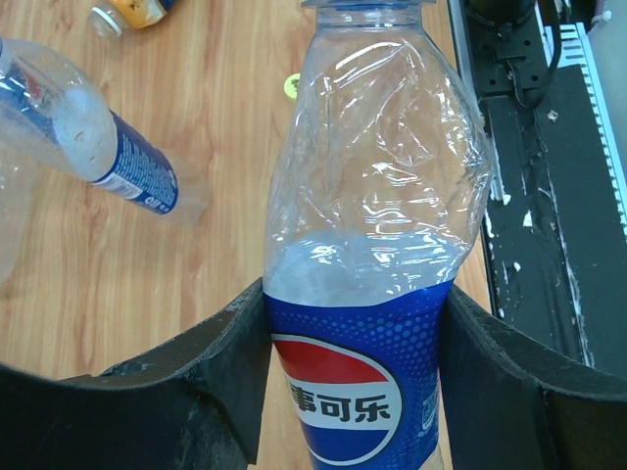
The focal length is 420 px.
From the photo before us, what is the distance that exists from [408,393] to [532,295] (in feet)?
0.877

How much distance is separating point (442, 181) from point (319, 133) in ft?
0.117

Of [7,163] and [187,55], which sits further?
[187,55]

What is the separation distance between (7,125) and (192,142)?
0.208 meters

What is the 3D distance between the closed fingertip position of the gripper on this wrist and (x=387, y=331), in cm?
3.4

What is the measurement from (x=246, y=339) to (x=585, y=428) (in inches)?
2.86

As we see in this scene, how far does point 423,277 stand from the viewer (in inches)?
4.49

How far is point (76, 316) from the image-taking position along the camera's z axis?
1.347 ft

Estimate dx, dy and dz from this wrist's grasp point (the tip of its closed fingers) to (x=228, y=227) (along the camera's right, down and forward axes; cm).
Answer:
(-9.3, -2.6, 25.9)

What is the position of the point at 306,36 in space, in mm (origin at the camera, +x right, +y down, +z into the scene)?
(-6, -209, 450)

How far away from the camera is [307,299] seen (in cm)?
11.4

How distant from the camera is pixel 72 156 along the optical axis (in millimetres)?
257

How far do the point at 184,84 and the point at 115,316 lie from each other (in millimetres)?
242

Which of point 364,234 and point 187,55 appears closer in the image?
point 364,234

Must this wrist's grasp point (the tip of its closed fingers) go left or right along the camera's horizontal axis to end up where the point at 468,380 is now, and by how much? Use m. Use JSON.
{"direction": "right", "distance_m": 0.022}

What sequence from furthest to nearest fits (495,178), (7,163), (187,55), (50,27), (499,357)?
(50,27) > (187,55) > (7,163) > (495,178) > (499,357)

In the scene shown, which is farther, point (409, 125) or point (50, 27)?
point (50, 27)

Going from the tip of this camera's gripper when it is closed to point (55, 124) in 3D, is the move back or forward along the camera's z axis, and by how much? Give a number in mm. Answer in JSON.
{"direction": "forward", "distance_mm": 95}

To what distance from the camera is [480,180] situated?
0.120 meters

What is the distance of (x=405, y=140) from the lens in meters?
0.108

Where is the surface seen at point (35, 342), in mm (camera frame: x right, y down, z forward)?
(-250, 98, 411)

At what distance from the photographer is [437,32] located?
16.69 inches

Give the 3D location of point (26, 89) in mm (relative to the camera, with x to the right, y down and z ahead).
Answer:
(-143, -73, 230)

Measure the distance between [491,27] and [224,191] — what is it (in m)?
0.310

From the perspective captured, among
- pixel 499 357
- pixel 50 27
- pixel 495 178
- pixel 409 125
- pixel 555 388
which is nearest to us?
pixel 555 388

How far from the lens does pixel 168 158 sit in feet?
1.372

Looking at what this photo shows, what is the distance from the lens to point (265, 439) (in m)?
0.352
